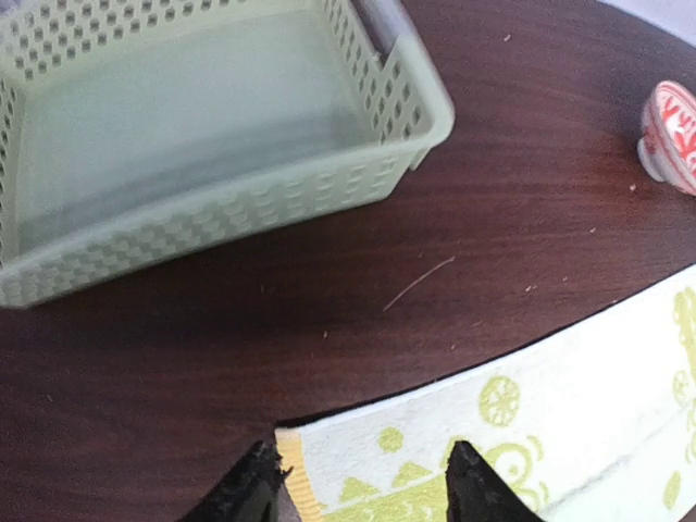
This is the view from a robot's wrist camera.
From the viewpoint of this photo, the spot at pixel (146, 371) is 0.189 m away.
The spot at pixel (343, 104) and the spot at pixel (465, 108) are 0.093 m apart.
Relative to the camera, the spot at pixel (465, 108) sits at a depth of 0.249 m.
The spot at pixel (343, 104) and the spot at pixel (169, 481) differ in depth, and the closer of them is the spot at pixel (169, 481).
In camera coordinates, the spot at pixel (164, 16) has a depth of 0.210 m.
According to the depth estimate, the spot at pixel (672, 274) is 0.250 m from the camera.
